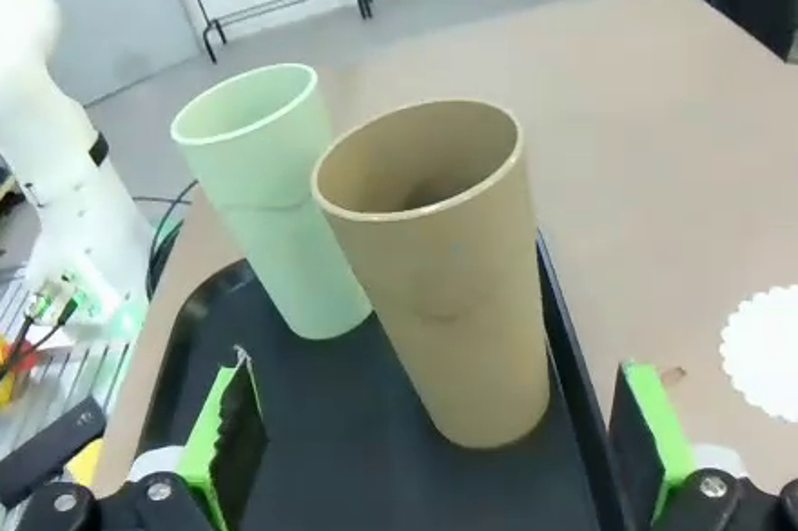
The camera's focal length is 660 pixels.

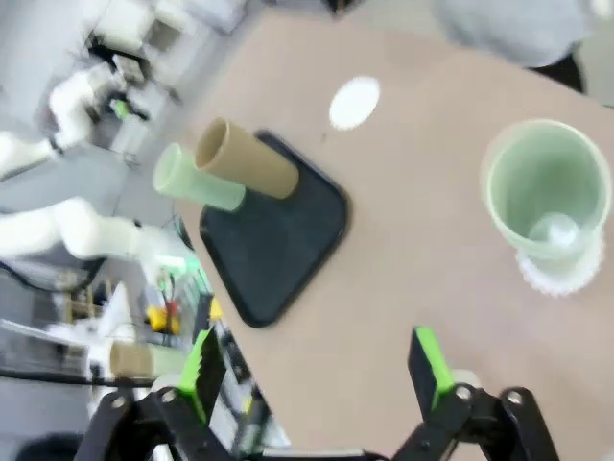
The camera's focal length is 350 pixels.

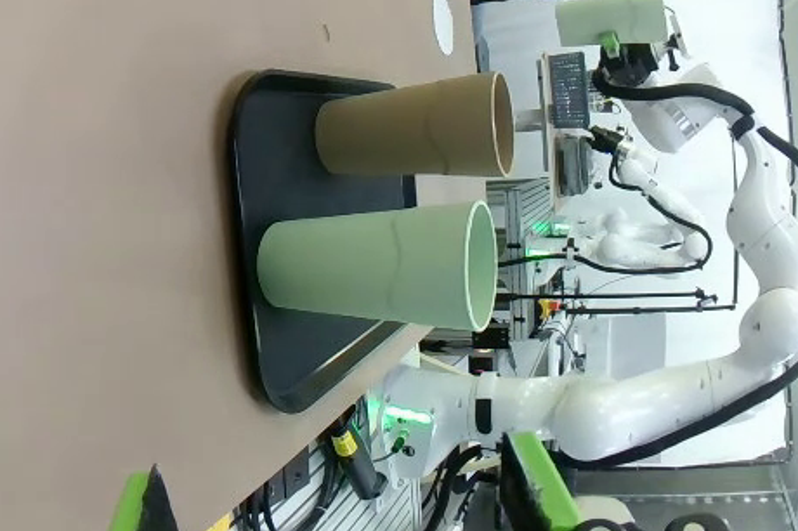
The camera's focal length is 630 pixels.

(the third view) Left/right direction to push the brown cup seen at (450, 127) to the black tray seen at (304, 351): left.
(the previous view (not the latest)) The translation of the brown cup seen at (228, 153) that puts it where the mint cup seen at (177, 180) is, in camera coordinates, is 11.0 cm left, 1.8 cm down and 9.1 cm forward.
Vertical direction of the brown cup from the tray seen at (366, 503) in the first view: up
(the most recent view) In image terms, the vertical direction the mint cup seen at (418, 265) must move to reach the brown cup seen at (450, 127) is up.
